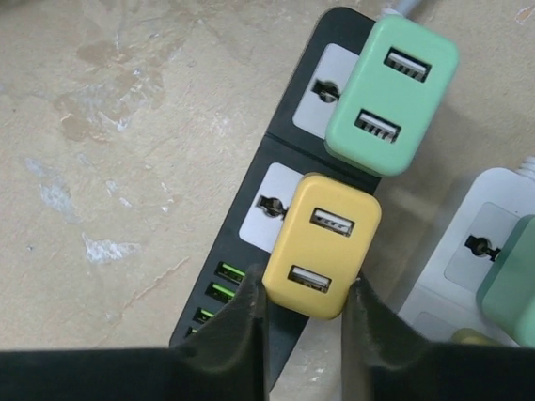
For grasp planning: is the width of the yellow square plastic USB plug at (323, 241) less than 1 cm?
No
in the photo, does the yellow square plastic USB plug have to go down or up to get to the black power strip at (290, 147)?
up
